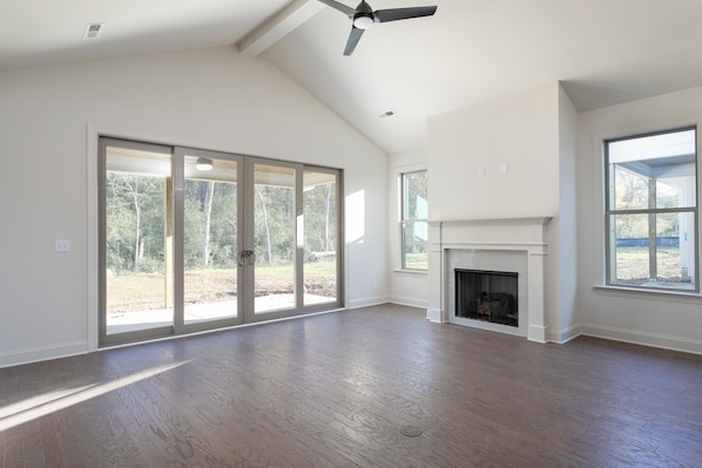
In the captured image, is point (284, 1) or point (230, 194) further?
point (230, 194)

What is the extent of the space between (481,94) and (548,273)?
8.00 feet

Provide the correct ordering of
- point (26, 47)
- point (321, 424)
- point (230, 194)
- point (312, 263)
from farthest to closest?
point (312, 263)
point (230, 194)
point (26, 47)
point (321, 424)

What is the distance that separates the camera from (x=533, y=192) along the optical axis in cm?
476

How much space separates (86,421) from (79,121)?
3.10 meters

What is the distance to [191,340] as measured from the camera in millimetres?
4693

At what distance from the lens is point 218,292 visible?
208 inches

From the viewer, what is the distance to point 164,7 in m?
3.39

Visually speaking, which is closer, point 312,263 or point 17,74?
point 17,74

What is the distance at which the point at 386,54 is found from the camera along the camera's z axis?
16.3ft

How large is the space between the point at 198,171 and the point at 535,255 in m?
4.36

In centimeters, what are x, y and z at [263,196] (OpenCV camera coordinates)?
(-128, -55, 569)

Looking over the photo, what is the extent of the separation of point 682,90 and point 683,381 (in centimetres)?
310

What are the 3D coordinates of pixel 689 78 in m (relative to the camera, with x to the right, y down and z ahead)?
(3.57, -1.65, 4.10)

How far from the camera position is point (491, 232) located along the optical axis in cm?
509

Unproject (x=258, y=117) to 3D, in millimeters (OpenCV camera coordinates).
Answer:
(-1327, -1673, 5579)

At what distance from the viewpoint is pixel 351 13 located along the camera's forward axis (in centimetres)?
326

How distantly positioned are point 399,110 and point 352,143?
3.68ft

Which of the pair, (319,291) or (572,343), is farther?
(319,291)

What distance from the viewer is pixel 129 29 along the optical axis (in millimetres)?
3606

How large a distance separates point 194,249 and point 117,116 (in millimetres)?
1760

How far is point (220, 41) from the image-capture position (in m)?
4.98

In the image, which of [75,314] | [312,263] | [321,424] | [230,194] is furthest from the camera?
[312,263]
